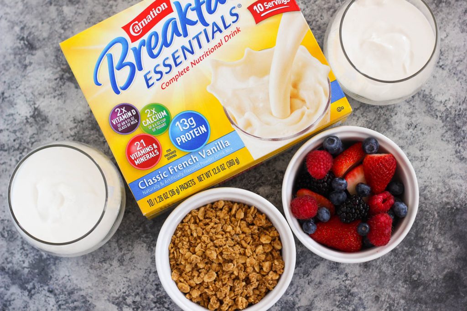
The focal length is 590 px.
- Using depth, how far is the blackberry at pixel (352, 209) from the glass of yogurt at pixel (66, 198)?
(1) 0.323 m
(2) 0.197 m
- 2
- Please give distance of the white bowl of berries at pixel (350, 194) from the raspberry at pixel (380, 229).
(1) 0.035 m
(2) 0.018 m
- 1
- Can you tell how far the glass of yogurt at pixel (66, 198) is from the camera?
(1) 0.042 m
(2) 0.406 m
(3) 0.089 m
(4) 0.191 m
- 2
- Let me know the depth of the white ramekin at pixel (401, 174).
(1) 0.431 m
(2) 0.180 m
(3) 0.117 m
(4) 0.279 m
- 1
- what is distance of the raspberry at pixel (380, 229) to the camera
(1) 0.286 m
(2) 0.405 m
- 2
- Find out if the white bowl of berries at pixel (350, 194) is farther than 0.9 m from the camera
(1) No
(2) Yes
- 1
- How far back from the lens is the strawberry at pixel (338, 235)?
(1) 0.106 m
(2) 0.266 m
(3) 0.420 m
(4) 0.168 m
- 3
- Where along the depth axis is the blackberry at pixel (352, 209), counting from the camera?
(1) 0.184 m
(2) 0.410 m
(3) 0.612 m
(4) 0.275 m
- 2
